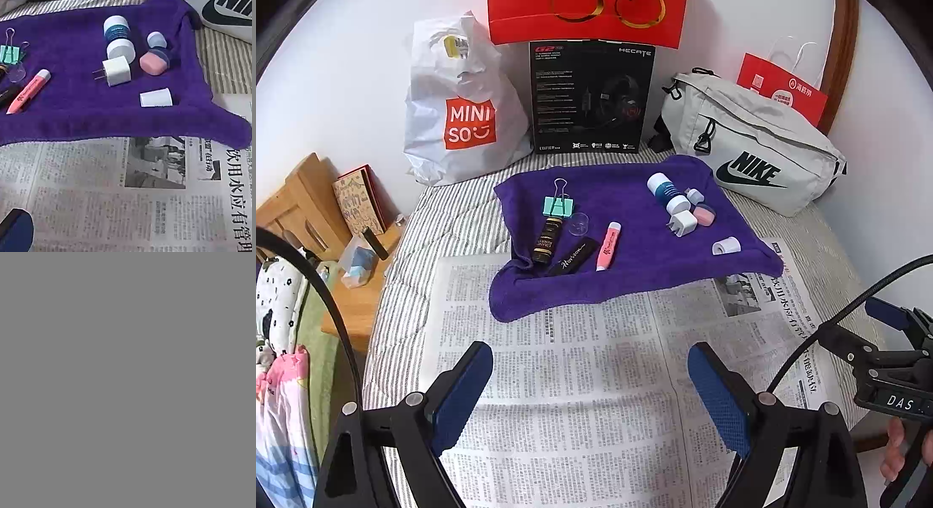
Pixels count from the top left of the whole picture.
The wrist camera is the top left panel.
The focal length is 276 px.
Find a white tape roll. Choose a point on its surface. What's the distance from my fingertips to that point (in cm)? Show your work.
Where the fingertips would meet: pixel (153, 208), depth ≈ 12.9 cm
White tape roll: pixel (157, 98), depth ≈ 28.7 cm
Forward = object depth − fingertip depth = 28.7 − 12.9 = 15.8 cm
Right of the fingertips ≈ 0.5 cm
Down from the fingertips ≈ -7.2 cm
Total distance = √(forward² + right² + down²) = √(15.8² + 0.5² + (-7.2)²) = 17.4 cm
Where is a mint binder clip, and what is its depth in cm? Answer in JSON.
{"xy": [11, 53], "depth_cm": 36.2}
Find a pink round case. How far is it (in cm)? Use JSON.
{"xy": [154, 62], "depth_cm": 33.4}
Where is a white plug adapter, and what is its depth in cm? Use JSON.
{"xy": [116, 71], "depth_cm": 31.8}
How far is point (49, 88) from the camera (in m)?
0.338
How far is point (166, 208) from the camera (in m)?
0.254
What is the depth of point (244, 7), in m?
0.338
